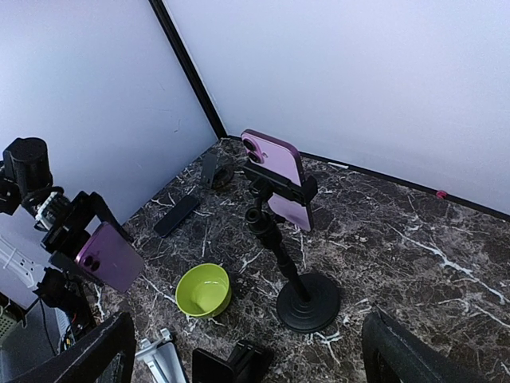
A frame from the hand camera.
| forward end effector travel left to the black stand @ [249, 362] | 16 cm |
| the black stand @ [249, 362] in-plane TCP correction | 0 cm to the right / 32 cm down |
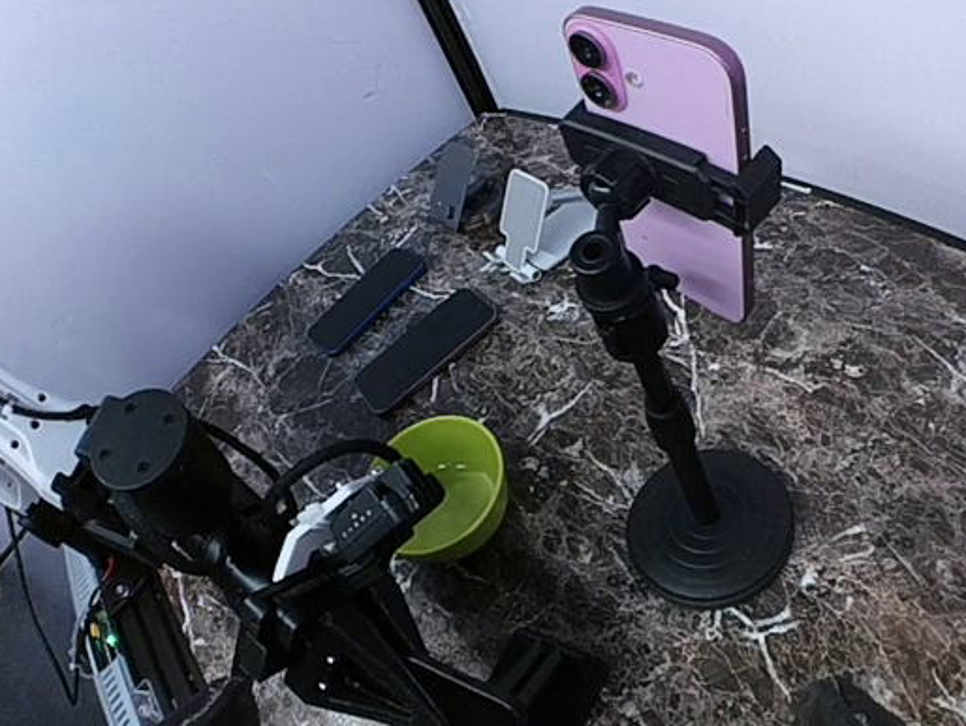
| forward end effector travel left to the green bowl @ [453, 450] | 36 cm |
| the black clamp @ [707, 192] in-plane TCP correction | 6 cm to the right / 6 cm up |
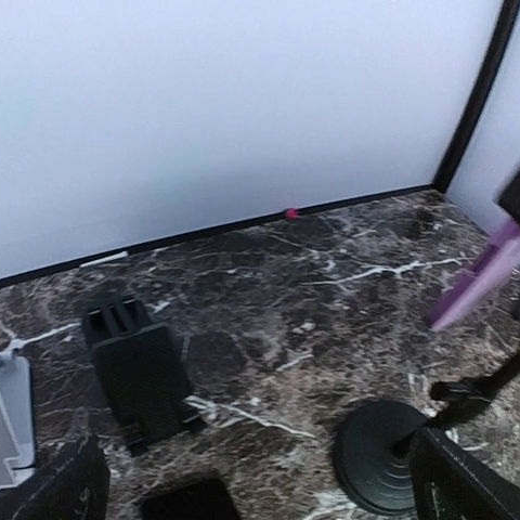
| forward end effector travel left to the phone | 9 cm |
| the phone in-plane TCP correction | 4 cm to the left / 18 cm down |
